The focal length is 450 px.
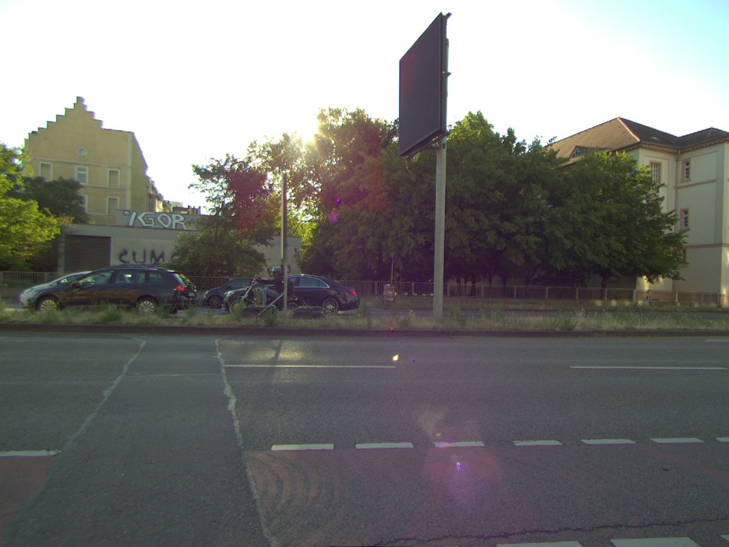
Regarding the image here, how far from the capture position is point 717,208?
1371 inches

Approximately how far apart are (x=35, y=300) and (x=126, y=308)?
11.4ft

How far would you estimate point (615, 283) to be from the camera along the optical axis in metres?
38.4

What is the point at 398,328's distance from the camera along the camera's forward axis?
10440mm

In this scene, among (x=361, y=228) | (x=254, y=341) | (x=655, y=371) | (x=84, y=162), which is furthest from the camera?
(x=84, y=162)

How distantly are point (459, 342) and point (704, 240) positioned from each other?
121 ft

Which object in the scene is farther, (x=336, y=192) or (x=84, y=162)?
(x=84, y=162)

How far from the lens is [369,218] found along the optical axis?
2774 centimetres

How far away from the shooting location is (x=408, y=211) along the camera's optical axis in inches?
1157

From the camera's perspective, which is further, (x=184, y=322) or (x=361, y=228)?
(x=361, y=228)

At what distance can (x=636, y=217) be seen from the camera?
32574 mm

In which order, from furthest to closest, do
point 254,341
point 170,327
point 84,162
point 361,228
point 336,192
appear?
1. point 84,162
2. point 336,192
3. point 361,228
4. point 170,327
5. point 254,341

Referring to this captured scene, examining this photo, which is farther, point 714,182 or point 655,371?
point 714,182

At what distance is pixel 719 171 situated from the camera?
34826 mm

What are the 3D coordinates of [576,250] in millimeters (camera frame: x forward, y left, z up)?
(26679, -12699, 1297)

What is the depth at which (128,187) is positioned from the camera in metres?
60.4

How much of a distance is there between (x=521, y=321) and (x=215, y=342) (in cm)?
778

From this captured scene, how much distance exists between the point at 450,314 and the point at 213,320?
5.78m

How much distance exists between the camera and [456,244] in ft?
92.1

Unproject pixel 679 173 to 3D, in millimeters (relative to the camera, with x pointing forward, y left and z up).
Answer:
(37910, -26941, 8154)

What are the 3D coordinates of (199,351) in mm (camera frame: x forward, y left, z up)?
(7628, 2785, -1264)

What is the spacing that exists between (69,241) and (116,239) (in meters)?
3.18

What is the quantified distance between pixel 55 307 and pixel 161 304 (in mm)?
2475
